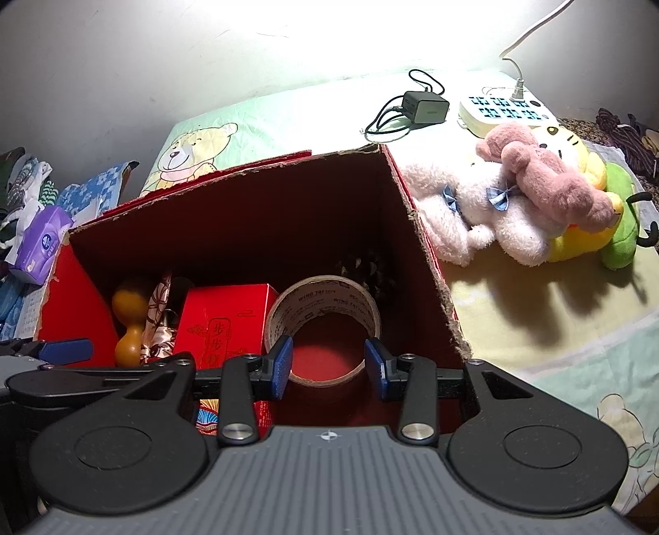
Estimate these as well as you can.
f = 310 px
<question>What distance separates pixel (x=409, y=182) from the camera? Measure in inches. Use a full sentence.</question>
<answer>The camera sees pixel (x=409, y=182) at a depth of 10.8 in.</answer>
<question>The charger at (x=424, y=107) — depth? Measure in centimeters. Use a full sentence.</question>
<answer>The charger at (x=424, y=107) has a depth from the camera of 39.1 cm.</answer>
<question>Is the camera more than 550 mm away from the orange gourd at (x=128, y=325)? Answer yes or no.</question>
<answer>no</answer>
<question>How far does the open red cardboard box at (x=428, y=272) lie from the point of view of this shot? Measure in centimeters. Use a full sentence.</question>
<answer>The estimated depth of the open red cardboard box at (x=428, y=272) from the camera is 14.9 cm.</answer>
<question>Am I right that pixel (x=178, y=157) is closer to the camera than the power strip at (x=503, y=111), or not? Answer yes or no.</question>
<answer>no</answer>
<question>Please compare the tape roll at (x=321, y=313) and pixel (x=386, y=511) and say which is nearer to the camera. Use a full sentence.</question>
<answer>Of the tape roll at (x=321, y=313) and pixel (x=386, y=511), the shallower in depth is pixel (x=386, y=511).</answer>
